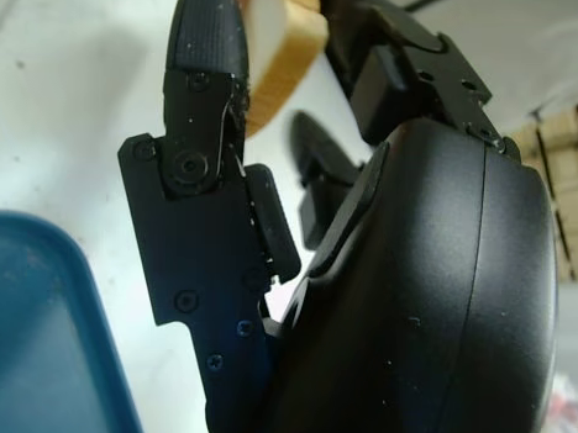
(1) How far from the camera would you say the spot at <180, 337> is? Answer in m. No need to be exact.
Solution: 0.23m
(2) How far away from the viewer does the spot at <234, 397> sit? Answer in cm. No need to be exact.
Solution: 7cm
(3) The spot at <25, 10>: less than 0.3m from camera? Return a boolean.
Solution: True
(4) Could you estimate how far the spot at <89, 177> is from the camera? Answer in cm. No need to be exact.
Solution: 21cm
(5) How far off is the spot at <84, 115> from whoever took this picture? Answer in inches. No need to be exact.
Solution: 8in
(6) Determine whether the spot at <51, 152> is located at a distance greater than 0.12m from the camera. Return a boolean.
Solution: True
